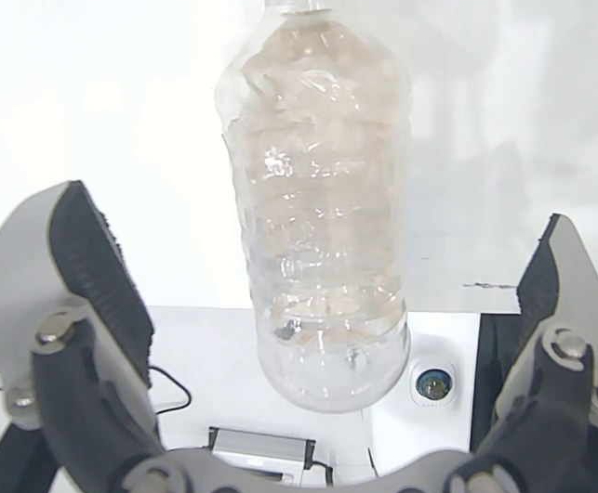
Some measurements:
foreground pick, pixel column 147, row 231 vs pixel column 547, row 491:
pixel column 547, row 491
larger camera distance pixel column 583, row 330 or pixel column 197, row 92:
pixel column 197, row 92
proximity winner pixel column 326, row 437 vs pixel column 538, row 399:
pixel column 538, row 399
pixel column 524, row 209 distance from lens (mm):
202
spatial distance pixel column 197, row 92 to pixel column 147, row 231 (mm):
78
